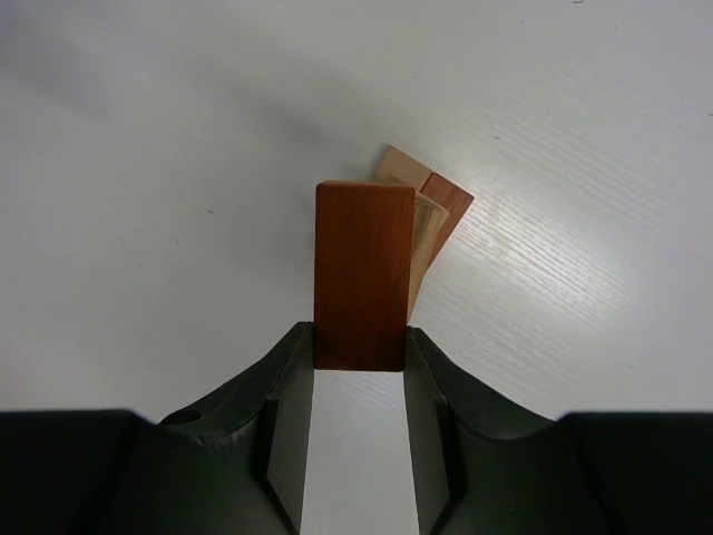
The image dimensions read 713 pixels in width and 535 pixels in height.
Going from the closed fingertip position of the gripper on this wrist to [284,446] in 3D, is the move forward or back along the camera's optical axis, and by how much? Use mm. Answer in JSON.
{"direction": "back", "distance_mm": 62}

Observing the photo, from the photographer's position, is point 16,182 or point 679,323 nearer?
point 679,323

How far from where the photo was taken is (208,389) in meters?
0.322

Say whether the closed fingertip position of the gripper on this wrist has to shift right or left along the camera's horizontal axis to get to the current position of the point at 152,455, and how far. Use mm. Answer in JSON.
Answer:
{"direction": "left", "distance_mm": 17}

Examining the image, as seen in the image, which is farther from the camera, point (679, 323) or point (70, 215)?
point (70, 215)

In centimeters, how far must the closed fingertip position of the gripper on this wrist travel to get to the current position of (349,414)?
18.4

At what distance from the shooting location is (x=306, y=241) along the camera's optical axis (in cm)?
29.2

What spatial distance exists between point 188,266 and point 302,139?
0.118 m

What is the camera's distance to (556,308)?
0.934ft

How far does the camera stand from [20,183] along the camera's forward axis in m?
0.304

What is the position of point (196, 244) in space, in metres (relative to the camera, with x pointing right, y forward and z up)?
(-0.115, 0.301, 0.020)

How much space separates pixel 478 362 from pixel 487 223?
0.094 meters

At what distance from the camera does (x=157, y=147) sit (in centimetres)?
29.0

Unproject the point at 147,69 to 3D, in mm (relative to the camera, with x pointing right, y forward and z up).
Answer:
(-140, 280, 131)

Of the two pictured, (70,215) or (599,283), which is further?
(70,215)

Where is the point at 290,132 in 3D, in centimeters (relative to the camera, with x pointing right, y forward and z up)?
(-4.7, 27.9, 9.0)

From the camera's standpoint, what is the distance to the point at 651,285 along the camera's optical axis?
27.6 cm

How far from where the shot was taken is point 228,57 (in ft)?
0.898

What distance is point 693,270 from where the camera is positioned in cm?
27.1

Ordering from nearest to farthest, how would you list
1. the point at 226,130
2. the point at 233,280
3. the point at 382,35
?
the point at 382,35 < the point at 226,130 < the point at 233,280

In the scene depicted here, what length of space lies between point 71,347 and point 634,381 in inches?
15.83

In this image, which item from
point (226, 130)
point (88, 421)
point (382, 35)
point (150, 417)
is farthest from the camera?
point (150, 417)

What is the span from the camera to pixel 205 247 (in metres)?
0.300

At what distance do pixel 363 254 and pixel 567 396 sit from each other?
23.1cm

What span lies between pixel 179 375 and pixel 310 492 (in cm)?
13.2

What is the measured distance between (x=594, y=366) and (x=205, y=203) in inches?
11.10

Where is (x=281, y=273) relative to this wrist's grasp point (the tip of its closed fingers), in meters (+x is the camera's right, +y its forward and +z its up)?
(-0.054, 0.150, 0.021)
